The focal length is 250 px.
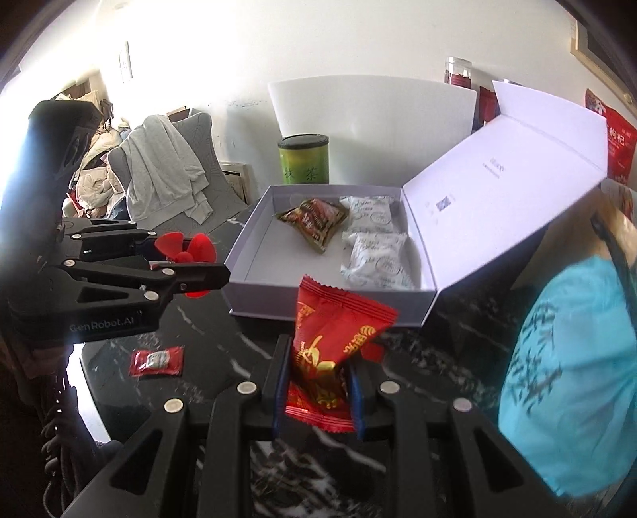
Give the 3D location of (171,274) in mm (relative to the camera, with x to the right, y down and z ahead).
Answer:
(-79, -1, 117)

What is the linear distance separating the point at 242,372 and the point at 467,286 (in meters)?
0.300

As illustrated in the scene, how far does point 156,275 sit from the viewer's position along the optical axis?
0.108 m

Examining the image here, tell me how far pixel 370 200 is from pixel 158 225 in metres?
0.789

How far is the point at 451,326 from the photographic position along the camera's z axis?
0.249 m

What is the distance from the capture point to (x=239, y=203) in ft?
3.107

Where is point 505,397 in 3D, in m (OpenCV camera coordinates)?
(0.173, 0.112, 0.153)

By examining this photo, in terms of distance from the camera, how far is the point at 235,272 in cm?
28.1

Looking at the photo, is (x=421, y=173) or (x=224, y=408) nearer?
(x=224, y=408)

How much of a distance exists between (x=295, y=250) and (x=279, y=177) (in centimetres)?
61.6

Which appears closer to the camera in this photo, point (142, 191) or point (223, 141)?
point (142, 191)

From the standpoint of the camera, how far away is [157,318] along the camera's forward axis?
95 millimetres

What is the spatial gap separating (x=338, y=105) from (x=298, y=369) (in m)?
0.397

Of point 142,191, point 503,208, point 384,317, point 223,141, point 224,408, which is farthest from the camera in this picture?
point 223,141

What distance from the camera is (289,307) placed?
0.831ft

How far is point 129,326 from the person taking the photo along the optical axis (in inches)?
3.31

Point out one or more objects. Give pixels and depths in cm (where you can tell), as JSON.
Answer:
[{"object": "ketchup sachet", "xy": [157, 361], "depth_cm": 22.5}, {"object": "open white box", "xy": [255, 239], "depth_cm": 33.9}, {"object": "red snack packet", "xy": [335, 339], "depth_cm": 9.7}, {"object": "blue plastic bag", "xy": [577, 379]}]

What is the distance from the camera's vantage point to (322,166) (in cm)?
38.1
